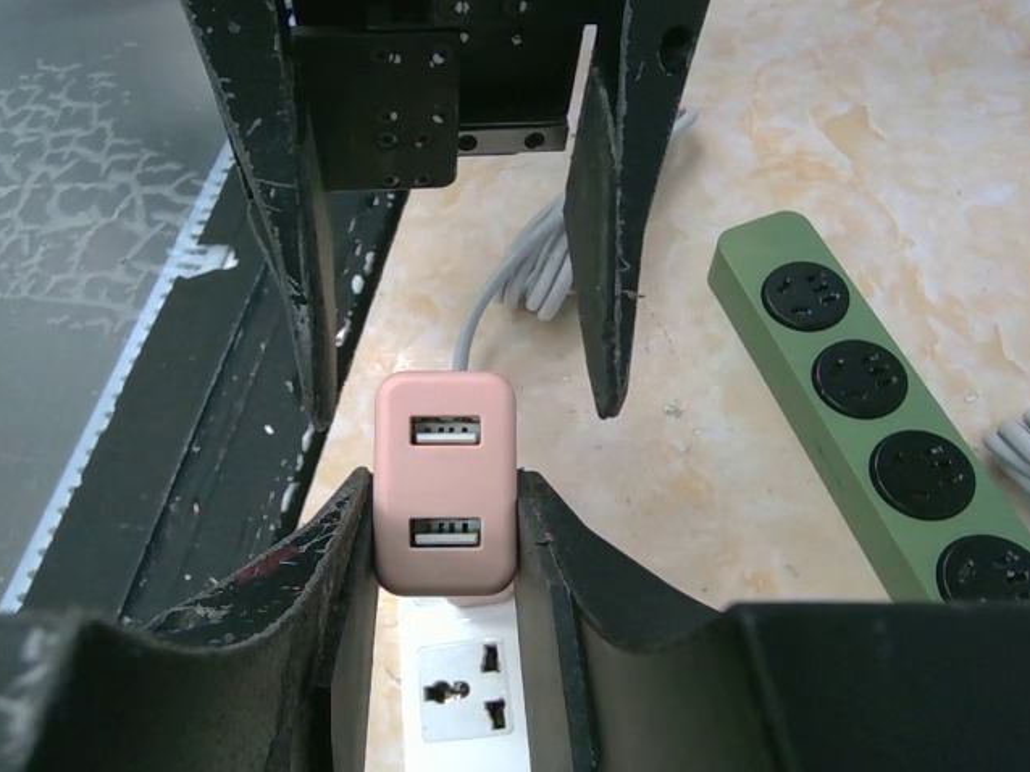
(1) Which of the green power strip seen at [945, 540] or the plug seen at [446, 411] does not have the other one to its left, from the camera's view?
Solution: The plug.
(2) A person stands in front of the camera, facing it. Which of their hands, left or right, is farther from the green power strip seen at [945, 540]?
Solution: Right.
(3) Relative to the white power strip seen at [460, 645], does the plug belong to the background or the foreground of the shot?
Solution: The foreground.
(4) In a re-render with exponential distance fog, which would show stronger contrast, the plug or the green power strip seen at [945, 540]?
Solution: The plug.
